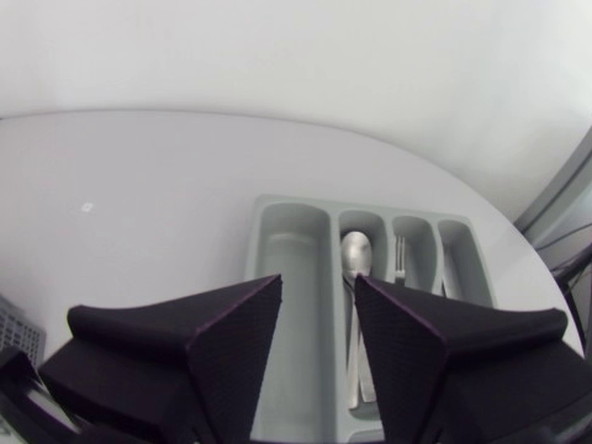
> Guess how far the metal spoon at (x=358, y=252) is from the lens.
a. 12.6 in b. 23.4 in
a.
> Tell me the distance between the camera and the spot at (x=516, y=158).
a. 21.9 in b. 14.0 in
a.
> Which is further into the scene, the spot at (x=416, y=49) or the spot at (x=458, y=274)?
a. the spot at (x=416, y=49) b. the spot at (x=458, y=274)
a.
> Estimate how far the spot at (x=304, y=38) lies from the spot at (x=458, y=274) in the physical scene.
a. 11.3 in b. 4.7 in c. 17.6 in d. 7.3 in
c.
